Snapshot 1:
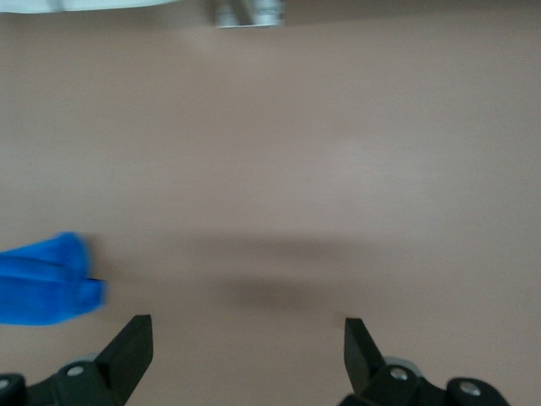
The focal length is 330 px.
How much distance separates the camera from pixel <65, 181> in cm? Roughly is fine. 54
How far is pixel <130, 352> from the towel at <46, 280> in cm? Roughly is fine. 43
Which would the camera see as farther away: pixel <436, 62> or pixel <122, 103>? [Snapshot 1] pixel <122, 103>
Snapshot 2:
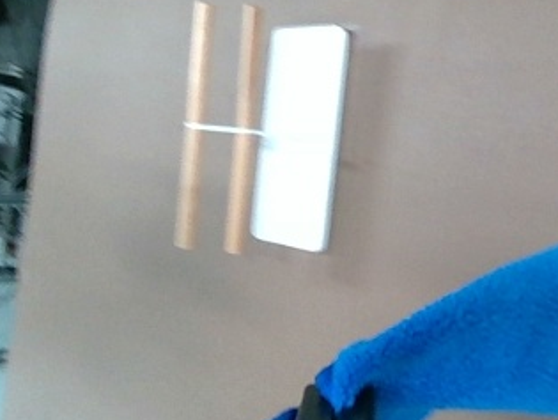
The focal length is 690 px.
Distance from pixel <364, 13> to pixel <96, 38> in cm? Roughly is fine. 55
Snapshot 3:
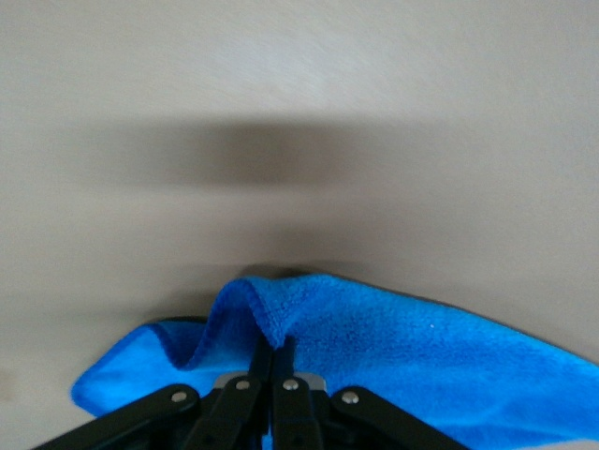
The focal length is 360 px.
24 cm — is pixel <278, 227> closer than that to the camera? Yes
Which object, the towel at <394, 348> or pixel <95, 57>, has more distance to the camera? towel at <394, 348>
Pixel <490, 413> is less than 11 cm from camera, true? No
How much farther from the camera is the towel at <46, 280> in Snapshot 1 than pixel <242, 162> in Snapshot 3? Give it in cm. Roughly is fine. 30
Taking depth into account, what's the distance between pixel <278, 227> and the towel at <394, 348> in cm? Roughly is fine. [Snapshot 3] 8
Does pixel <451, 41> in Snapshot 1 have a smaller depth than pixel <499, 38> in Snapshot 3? No
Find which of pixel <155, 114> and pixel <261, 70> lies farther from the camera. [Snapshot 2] pixel <155, 114>
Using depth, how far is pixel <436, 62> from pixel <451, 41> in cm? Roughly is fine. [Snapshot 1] 3
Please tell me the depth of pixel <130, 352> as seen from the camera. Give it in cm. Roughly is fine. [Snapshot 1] 13
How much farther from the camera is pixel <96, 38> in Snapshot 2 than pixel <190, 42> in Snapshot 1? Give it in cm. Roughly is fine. 62
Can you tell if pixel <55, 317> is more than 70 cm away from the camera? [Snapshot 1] No
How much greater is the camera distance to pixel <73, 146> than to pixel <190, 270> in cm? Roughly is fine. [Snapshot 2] 24
